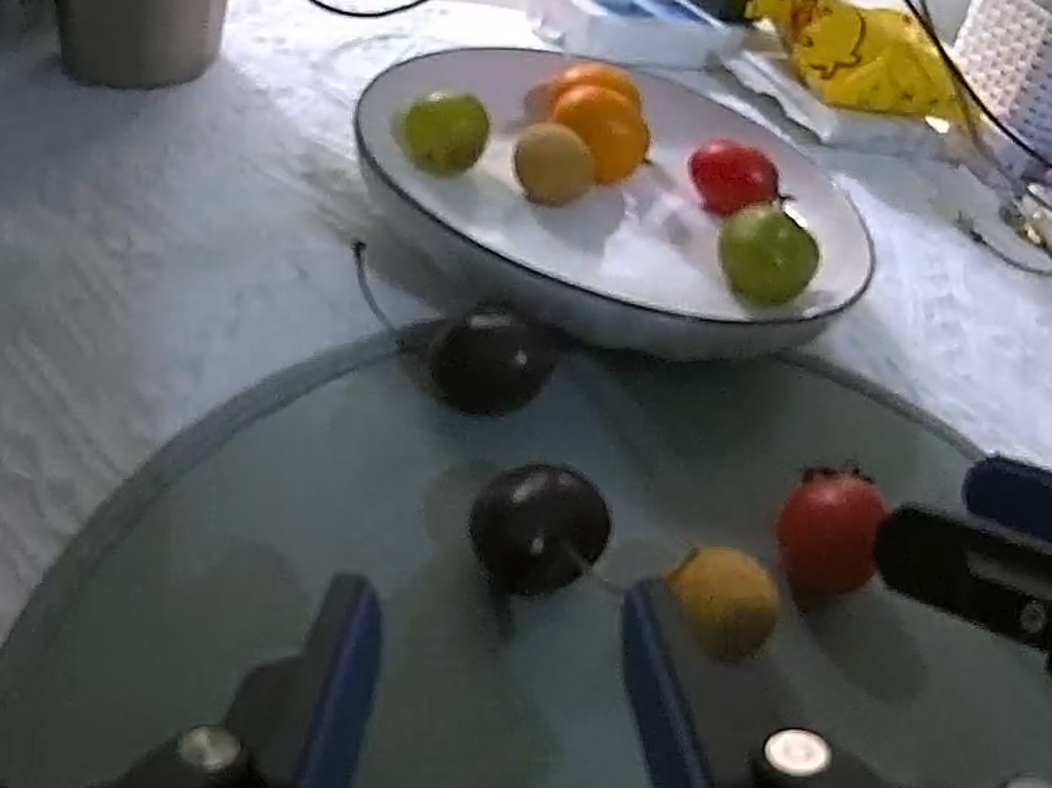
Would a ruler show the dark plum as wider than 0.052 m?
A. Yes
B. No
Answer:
B
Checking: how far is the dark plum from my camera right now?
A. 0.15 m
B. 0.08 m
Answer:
A
